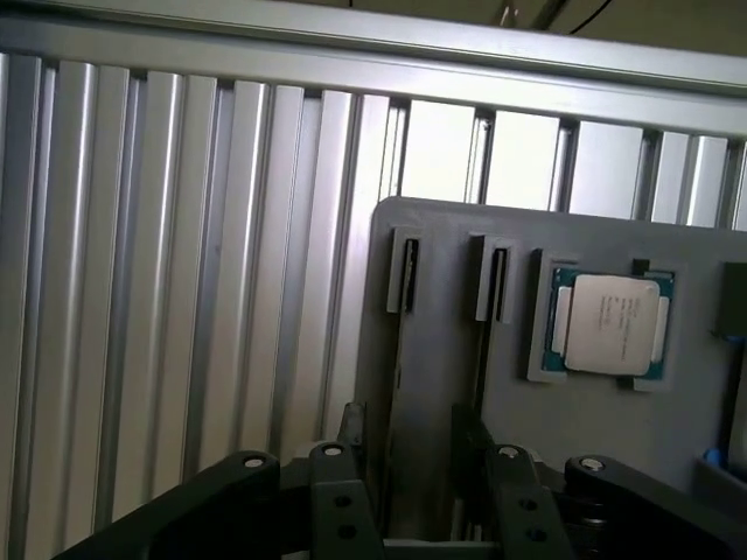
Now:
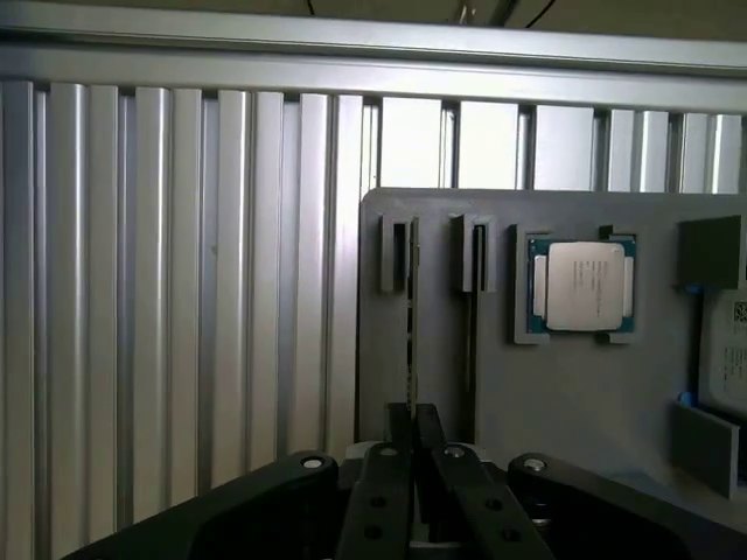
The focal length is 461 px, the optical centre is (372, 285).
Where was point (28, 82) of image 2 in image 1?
[37, 57]
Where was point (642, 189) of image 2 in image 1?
[689, 220]
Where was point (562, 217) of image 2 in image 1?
[594, 246]
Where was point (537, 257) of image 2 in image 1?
[561, 288]
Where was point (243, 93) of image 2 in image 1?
[261, 86]
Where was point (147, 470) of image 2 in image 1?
[129, 470]
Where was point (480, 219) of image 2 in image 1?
[502, 243]
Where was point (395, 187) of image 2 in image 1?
[413, 197]
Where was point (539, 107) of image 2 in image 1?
[583, 123]
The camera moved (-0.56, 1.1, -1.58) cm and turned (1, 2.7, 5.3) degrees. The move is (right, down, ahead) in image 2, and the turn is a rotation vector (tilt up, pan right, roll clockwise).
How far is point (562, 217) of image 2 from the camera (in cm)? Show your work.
Same point in image 1: (594, 246)
Lens distortion: small
With the camera's turn undone = (594, 246) rotated by (-1, -2.7, -5.3) degrees = (563, 236)
Shift in y = 236 − 217 = 19 px
Pixels from centre = 236 − 285 = -49 px
Depth = (focal length × move down − pixels from centre × move ahead) / shift = (461 × 1.1 − (-49) × (-1.58)) / 19 = (507.1 − 77.42) / 19 = 429.68 / 19 = 22.6 cm
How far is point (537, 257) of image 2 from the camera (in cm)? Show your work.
Same point in image 1: (561, 288)
Lens distortion: small
With the camera's turn undone = (561, 288) rotated by (-1, -2.7, -5.3) degrees = (536, 280)
Shift in y = 280 − 257 = 23 px
Pixels from centre = 280 − 285 = -5 px
Depth = (focal length × move down − pixels from centre × move ahead) / shift = (461 × 1.1 − (-5) × (-1.58)) / 23 = (507.1 − 7.9) / 23 = 499.2 / 23 = 21.7 cm
